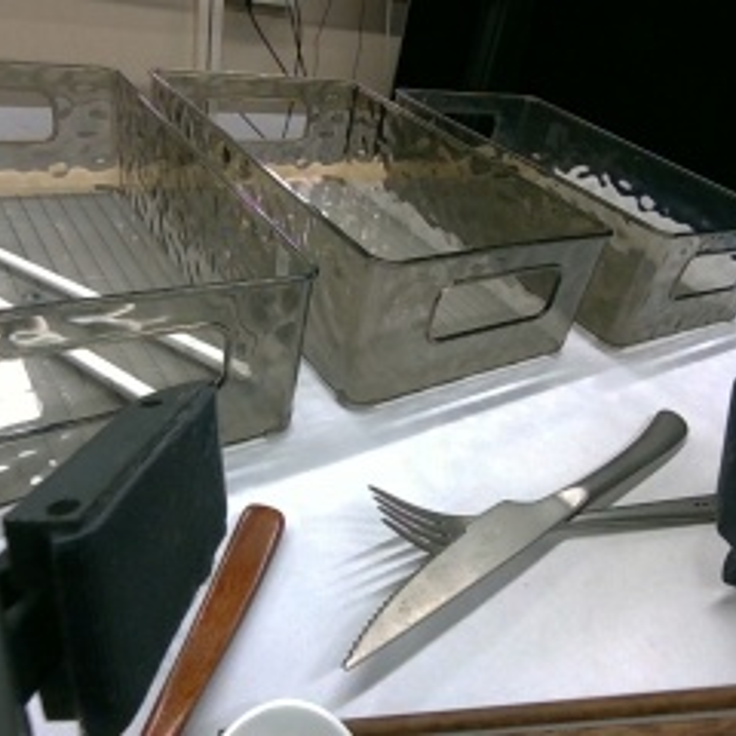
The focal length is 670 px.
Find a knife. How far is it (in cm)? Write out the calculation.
Position in the image: (516, 522)
Edge pixels: (491, 507), (521, 554)
Span in pixels = sqrt((521 - 491)^2 + (554 - 507)^2) = 56 px
Actual span: about 2.0 cm
Distance from the camera = focal length * actual span / span in pixels = 670 * 2.0 / 56 = 23.9 cm
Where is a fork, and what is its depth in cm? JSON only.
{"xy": [430, 529], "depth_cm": 25.1}
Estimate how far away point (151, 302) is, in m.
0.205
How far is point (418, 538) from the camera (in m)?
0.246
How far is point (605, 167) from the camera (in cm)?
54.1
